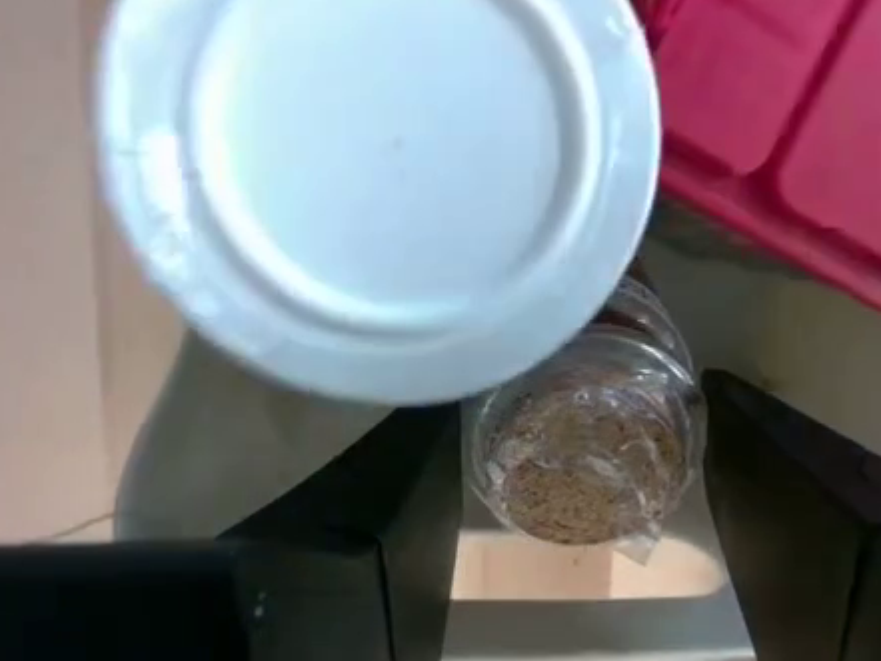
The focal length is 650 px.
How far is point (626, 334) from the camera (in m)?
0.10
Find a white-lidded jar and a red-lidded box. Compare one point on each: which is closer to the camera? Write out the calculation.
White-lidded jar: at (384, 164), depth ≈ 5.5 cm
Red-lidded box: at (854, 114), depth ≈ 8.8 cm
Compare the depths: 5.5 < 8.8
Closer: white-lidded jar
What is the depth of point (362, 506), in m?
0.06
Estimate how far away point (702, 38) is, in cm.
8.2
